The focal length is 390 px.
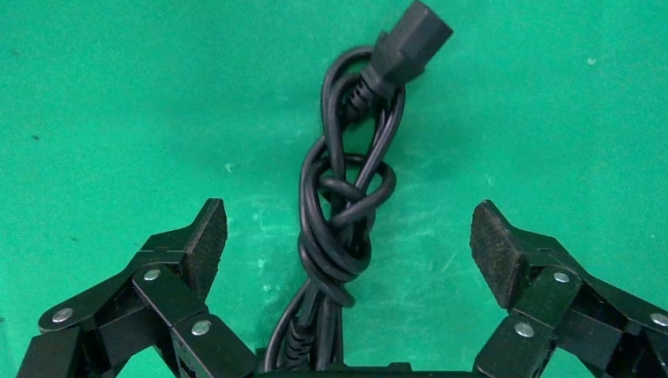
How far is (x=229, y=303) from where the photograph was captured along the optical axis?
224 millimetres

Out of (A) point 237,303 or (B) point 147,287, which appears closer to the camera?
(B) point 147,287

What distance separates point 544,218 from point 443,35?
0.124 meters

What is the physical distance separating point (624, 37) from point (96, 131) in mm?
274

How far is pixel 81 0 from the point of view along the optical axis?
187 millimetres

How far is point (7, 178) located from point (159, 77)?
0.347ft

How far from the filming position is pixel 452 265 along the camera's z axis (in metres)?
0.219

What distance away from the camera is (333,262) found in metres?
0.170

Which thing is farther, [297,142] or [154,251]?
[297,142]

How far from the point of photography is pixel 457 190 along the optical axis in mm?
209

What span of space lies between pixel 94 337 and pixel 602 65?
240 mm

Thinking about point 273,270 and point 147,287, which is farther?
point 273,270

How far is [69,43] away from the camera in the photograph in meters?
0.192

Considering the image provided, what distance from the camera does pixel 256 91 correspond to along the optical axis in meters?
0.197

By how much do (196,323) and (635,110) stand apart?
9.07 inches

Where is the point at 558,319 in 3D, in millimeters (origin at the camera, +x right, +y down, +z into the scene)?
(51, 30, 88)

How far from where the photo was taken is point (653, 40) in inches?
7.58

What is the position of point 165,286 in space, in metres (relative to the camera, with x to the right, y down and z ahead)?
(-0.044, 0.026, 0.099)

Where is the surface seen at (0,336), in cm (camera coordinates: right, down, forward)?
(-20.6, 9.1, 22.9)

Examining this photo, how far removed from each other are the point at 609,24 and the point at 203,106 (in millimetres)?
207

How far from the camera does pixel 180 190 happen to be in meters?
0.209
